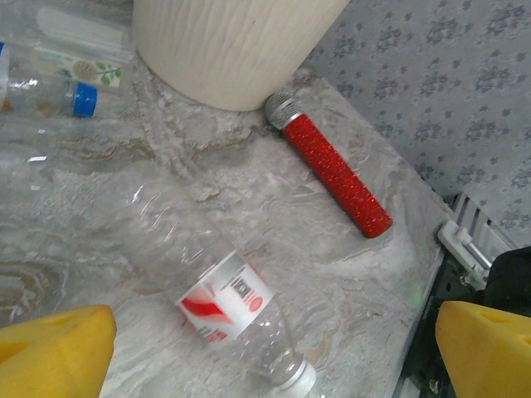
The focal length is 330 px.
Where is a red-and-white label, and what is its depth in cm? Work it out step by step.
Location: (231, 294)
Edges: (197, 328), (257, 272)
Size in the image = sqrt((257 - 197)**2 + (328 - 272)**2) = 82 px
Actual size ~ 6.1 cm
Distance = focal length * actual size / size in the image = 330 * 6.1 / 82 = 24.5 cm
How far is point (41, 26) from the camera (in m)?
0.33
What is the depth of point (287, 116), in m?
0.42
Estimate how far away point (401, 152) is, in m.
0.67
